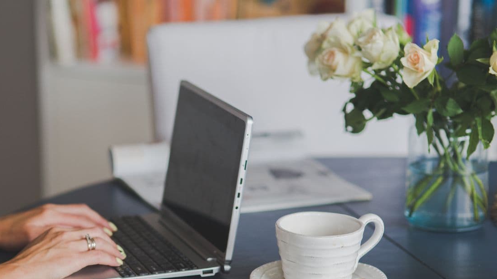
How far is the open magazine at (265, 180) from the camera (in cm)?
202.7
